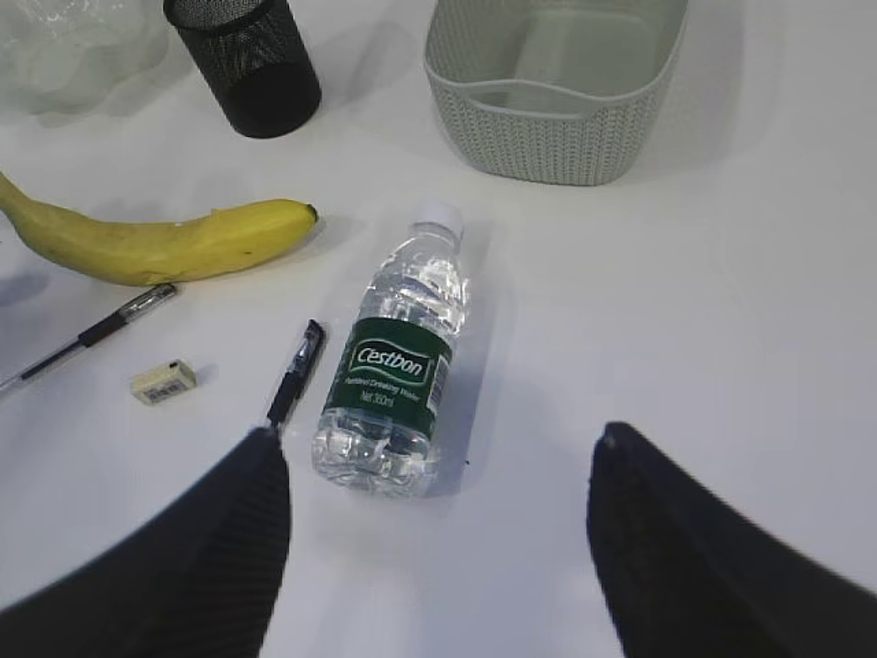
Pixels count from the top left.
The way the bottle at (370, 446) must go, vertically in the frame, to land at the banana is up.
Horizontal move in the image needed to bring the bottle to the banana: left.
